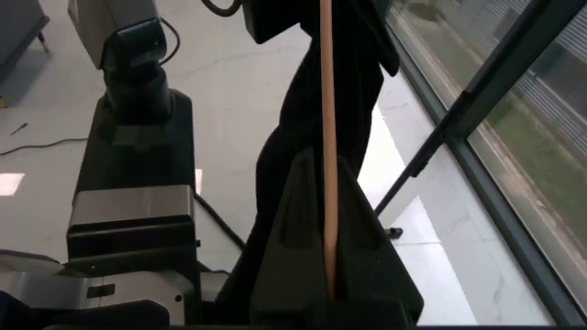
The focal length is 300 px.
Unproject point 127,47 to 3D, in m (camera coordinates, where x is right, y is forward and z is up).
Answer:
(-0.200, 0.358, 0.144)

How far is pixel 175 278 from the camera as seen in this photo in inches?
13.91

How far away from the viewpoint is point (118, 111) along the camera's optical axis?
0.428 m

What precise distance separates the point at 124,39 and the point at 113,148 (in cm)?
15.2

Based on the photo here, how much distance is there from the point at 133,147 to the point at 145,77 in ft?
0.330

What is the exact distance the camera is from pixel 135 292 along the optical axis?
326 mm

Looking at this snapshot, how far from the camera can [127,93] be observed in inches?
16.05

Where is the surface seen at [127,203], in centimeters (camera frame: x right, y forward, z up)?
(-20.9, 37.3, -4.9)

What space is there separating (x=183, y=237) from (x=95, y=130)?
0.695ft

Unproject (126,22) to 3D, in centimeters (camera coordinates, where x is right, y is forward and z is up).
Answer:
(-19.5, 34.4, 16.8)

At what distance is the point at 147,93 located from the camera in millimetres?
421

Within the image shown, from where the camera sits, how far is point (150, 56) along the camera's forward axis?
0.385 meters

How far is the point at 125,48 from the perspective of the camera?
35.7 cm

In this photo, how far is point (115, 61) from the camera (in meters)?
0.369

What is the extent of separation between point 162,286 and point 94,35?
31.2cm

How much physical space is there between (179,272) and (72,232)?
0.424ft

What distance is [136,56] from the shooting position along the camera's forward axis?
371 mm

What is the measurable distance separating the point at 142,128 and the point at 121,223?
15.5cm
